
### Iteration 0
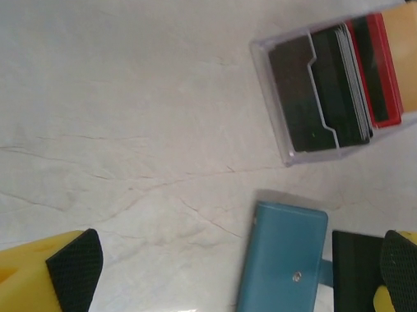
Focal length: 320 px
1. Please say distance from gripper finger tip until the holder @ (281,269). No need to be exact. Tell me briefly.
approx 0.18 meters

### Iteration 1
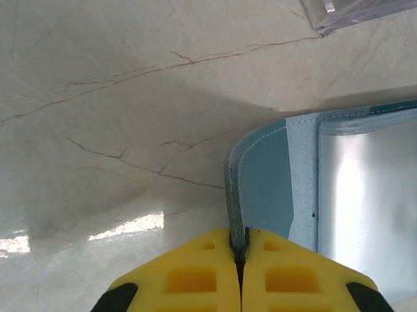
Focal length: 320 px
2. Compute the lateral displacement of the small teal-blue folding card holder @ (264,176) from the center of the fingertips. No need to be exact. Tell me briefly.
Should be 0.01 meters right.

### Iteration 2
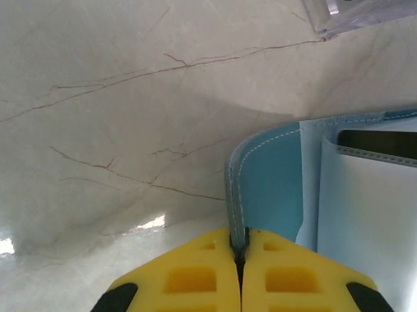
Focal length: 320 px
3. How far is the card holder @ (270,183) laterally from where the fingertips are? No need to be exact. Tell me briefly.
About 0.01 meters right, I think.

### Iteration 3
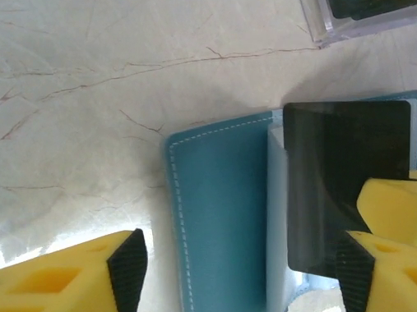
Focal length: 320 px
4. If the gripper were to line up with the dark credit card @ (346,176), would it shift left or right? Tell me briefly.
Right, judging by the image.

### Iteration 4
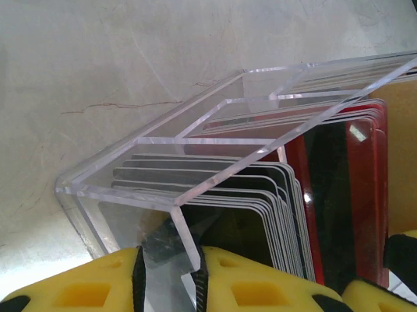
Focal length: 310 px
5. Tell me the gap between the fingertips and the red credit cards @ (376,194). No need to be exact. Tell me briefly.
It's 0.07 meters.
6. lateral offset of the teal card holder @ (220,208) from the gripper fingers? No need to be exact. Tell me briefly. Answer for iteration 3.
Something like 0.01 meters left.
